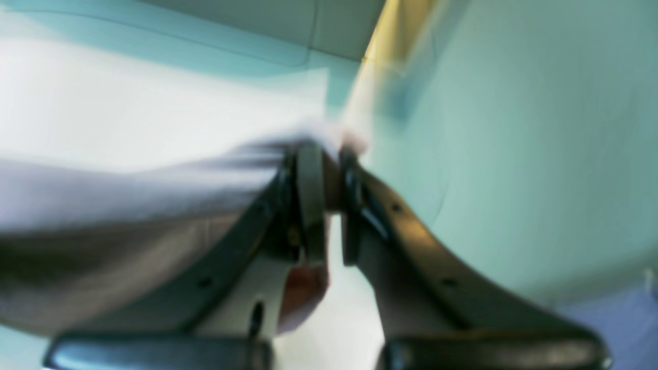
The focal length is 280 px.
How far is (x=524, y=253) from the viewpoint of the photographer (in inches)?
7.93

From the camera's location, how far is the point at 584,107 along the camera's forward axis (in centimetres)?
17.8

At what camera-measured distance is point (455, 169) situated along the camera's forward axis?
311 mm

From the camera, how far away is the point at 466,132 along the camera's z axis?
0.305m

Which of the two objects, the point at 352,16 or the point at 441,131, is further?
the point at 352,16

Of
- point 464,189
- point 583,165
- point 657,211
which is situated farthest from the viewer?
point 464,189

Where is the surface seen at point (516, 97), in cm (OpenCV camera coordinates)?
(15.9, -7.5, 24.0)

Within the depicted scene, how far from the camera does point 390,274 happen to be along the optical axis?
0.074 m

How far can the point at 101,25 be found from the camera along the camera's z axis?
17.08 inches

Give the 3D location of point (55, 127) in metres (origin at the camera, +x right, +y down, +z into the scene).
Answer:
(-0.339, -0.072, 0.344)

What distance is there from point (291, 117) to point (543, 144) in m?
0.334

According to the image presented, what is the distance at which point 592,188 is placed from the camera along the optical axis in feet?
0.538

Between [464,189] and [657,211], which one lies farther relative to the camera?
[464,189]

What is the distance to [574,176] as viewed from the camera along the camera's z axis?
17.6cm

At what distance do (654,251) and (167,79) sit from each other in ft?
1.729

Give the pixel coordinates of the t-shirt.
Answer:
(128, 215)

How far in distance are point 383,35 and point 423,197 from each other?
16.16 inches

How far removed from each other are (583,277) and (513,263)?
50mm
